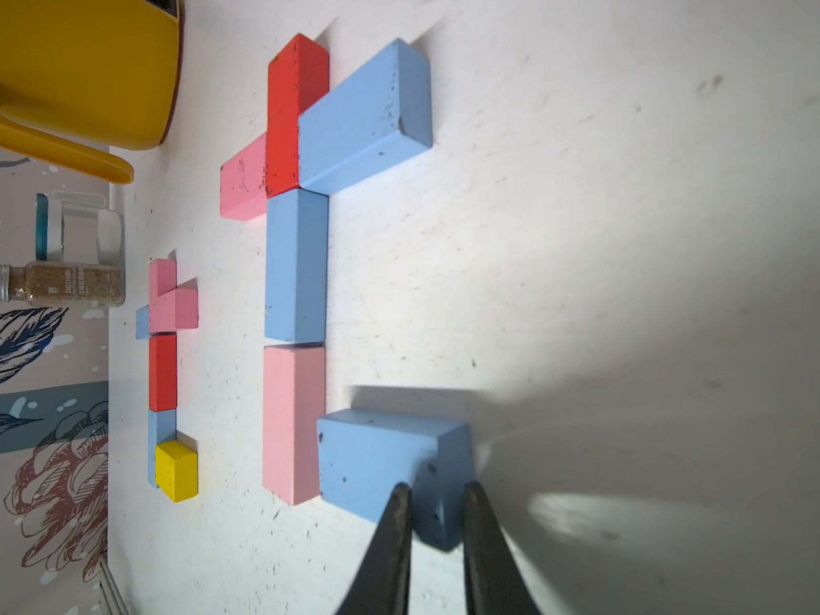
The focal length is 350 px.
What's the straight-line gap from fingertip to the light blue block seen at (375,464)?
2.4 centimeters
